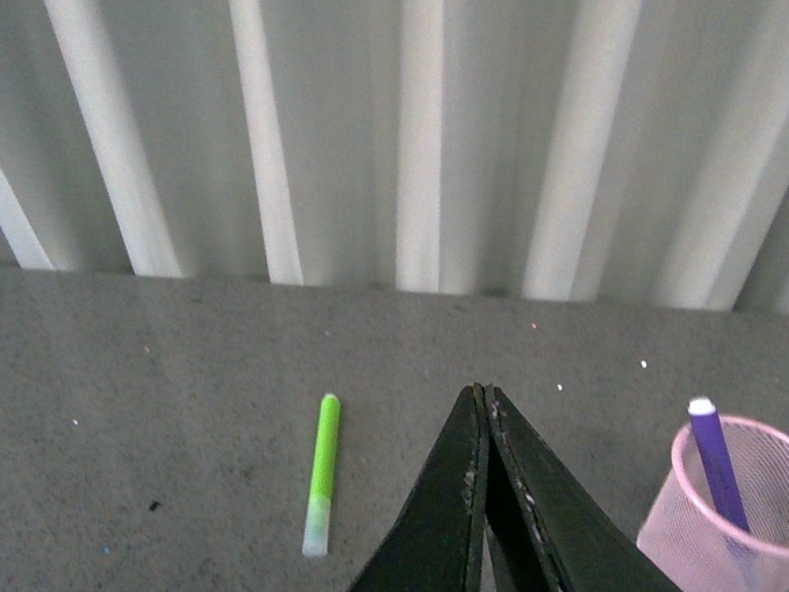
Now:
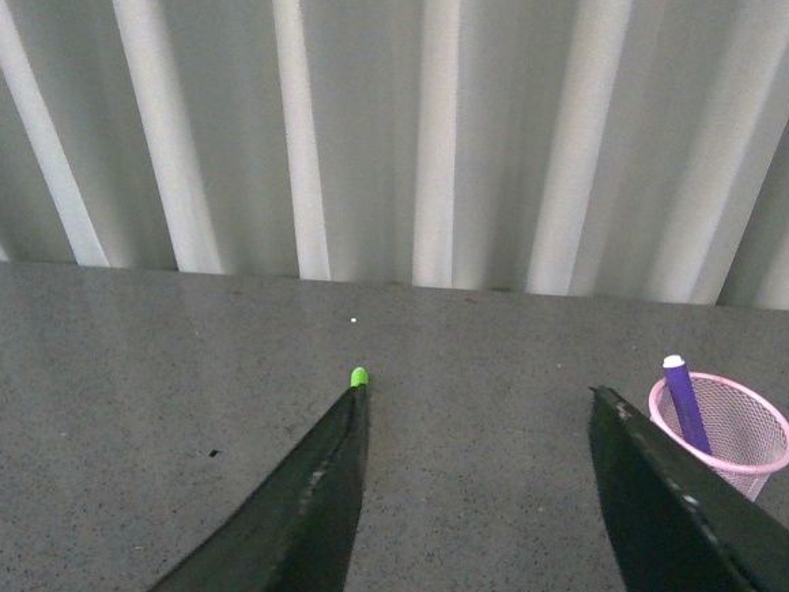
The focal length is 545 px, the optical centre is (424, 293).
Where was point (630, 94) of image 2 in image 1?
[645, 74]
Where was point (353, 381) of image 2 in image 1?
[322, 411]
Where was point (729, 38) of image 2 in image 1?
[764, 7]
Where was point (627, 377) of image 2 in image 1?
[638, 401]
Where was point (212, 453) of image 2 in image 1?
[153, 506]
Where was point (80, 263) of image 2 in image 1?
[21, 264]
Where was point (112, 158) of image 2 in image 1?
[49, 147]
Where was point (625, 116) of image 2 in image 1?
[638, 99]
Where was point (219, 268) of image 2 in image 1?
[177, 270]
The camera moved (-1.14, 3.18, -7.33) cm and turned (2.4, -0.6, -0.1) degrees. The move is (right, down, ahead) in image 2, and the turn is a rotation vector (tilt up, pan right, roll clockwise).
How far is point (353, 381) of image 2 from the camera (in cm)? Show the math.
Same point in image 1: (322, 411)
Lens distortion: small
Without the rotation = (322, 411) rotated by (-2.4, 0.6, 0.1) degrees = (327, 435)
Parallax in y = 435 - 381 = 54 px
Pixels from centre = 435 - 293 = 142 px
Depth = (focal length * move down - pixels from centre * move ahead) / parallax = (545 * 3.18 - 142 * (-7.33)) / 54 = (1733.1 - (-1040.86)) / 54 = 2773.96 / 54 = 51.4 cm
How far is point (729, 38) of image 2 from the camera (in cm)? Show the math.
Same point in image 1: (764, 7)
Lens distortion: small
Without the rotation = (764, 7) rotated by (-2.4, 0.6, 0.1) degrees = (765, 34)
Parallax in x = 765 - 729 = 36 px
Pixels from centre = 765 - 424 = 341 px
Depth = (focal length * move right - pixels from centre * move ahead) / parallax = (545 * (-1.14) - 341 * (-7.33)) / 36 = (-621.3 - (-2499.53)) / 36 = 1878.23 / 36 = 52.2 cm
